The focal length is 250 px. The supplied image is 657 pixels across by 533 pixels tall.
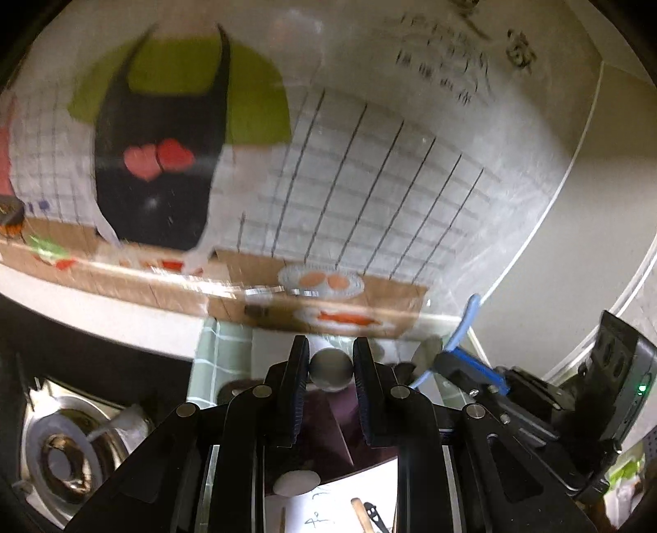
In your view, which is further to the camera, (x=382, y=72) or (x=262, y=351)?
(x=262, y=351)

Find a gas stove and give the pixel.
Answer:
(65, 447)

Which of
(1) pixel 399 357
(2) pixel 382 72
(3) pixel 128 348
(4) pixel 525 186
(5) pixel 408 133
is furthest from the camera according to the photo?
(1) pixel 399 357

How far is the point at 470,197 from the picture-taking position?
27.0 centimetres

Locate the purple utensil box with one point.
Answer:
(329, 426)

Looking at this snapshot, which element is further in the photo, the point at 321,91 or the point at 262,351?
the point at 262,351

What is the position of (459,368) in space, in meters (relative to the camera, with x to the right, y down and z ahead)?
(0.084, 0.059, 0.140)

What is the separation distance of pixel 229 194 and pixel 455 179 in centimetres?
25.2

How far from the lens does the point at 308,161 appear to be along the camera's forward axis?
22.4cm

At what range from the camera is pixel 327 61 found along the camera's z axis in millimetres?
159

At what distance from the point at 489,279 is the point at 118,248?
1.885 ft

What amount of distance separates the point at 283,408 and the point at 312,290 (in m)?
0.27

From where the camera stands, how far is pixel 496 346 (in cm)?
36.9

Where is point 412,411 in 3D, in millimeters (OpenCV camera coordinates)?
(24, 39, 64)

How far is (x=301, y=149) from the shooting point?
0.21m

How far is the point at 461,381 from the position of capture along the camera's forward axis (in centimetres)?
13.7

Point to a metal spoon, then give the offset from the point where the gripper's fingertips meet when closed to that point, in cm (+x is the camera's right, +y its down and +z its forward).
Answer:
(331, 367), offset (0.1, 0.5, -2.4)

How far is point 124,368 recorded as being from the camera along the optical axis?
0.700 ft

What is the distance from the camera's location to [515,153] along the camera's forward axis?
0.23 meters

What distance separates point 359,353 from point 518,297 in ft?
1.29
